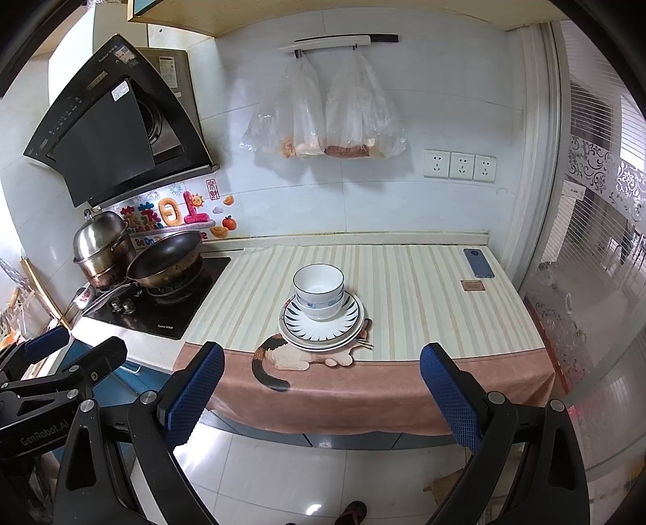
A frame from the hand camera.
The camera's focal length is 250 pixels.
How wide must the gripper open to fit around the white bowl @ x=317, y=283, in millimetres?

about 109 millimetres

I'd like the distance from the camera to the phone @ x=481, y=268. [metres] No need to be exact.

about 0.68 metres

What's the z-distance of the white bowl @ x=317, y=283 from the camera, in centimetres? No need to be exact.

about 57 centimetres

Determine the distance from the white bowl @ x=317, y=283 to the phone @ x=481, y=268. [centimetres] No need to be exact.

about 54 centimetres

